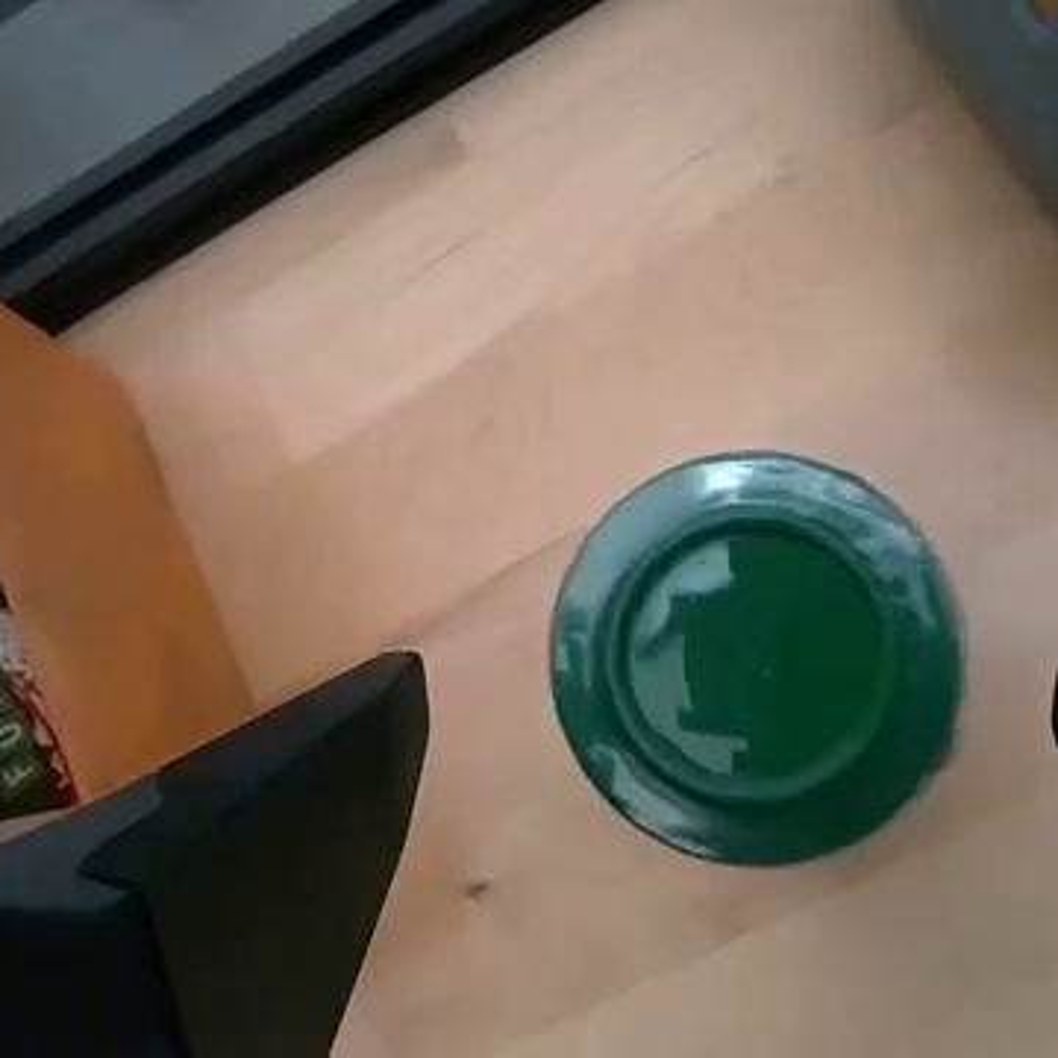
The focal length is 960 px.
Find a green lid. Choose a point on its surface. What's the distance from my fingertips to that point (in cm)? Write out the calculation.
Where the fingertips would meet: pixel (730, 704), depth ≈ 11.0 cm
Green lid: pixel (753, 653), depth ≈ 10.1 cm
Ahead = object depth − fingertip depth = 10.1 − 11.0 = -0.9 cm
Right of the fingertips ≈ 0.2 cm
Down from the fingertips ≈ -0.7 cm
Distance = √(ahead² + right² + down²) = √((-0.9)² + 0.2² + (-0.7)²) = 1.2 cm
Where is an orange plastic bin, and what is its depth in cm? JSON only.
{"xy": [51, 559], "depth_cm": 18.0}
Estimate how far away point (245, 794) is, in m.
0.071
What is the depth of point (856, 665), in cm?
9.9
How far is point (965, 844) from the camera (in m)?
0.195
